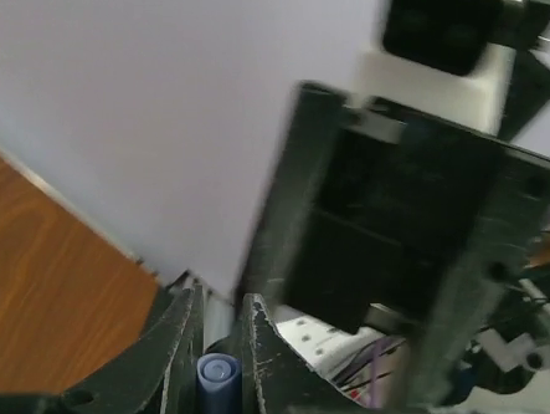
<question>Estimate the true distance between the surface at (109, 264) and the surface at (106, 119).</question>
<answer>Close to 0.201 m.</answer>
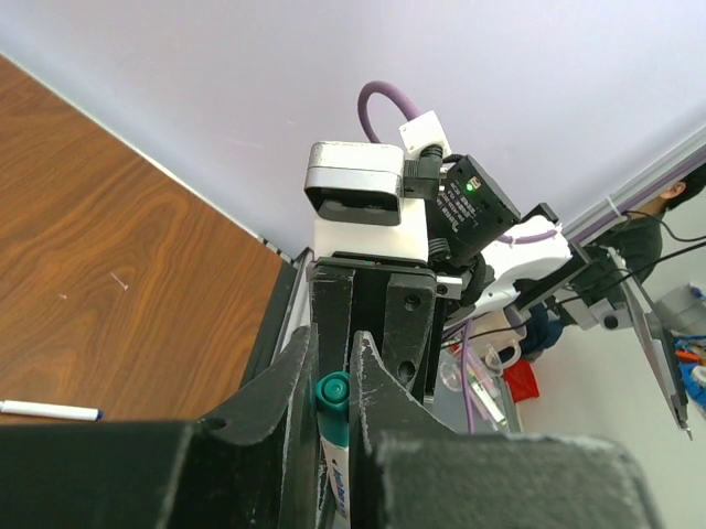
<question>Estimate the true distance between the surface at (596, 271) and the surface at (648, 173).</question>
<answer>Close to 0.211 m.</answer>
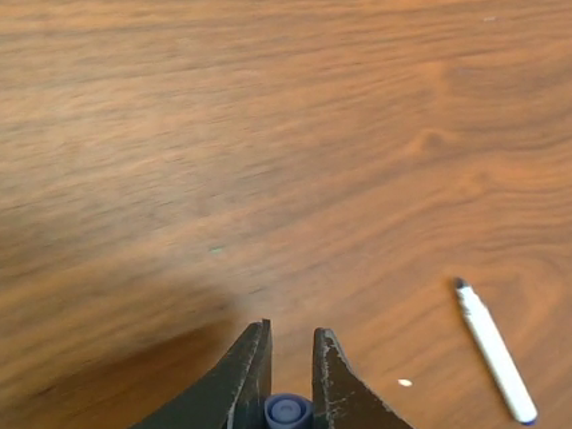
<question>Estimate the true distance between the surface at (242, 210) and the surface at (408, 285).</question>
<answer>Close to 0.077 m.</answer>
